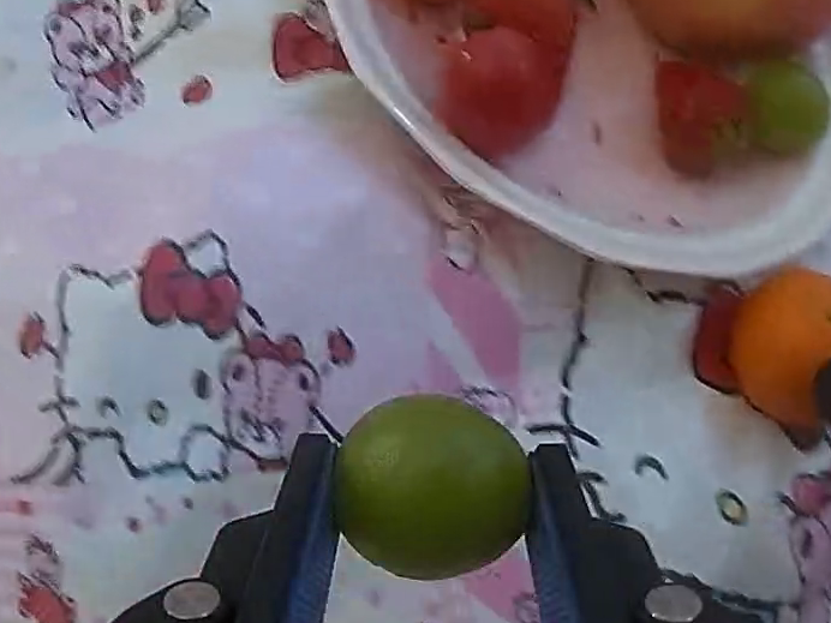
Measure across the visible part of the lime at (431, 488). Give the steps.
Real size ≈ 3.0 cm
Edge pixels: (427, 580), (436, 394)
Apparent size = √((436 - 427)² + (580 - 394)²) = 186 px
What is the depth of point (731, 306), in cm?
20.3
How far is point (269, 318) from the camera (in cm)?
16.4
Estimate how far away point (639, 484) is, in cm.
17.6
